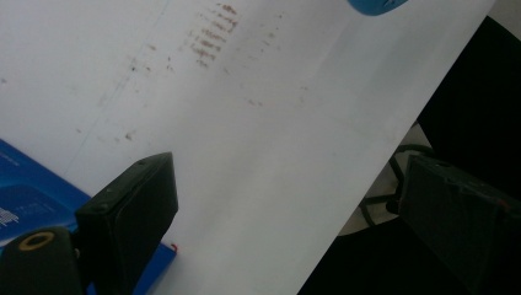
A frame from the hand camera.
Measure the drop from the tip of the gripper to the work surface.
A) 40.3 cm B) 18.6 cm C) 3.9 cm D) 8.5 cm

B)

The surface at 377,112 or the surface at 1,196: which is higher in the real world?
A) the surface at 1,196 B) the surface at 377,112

A)

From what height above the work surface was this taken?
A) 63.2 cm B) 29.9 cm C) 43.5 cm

B)

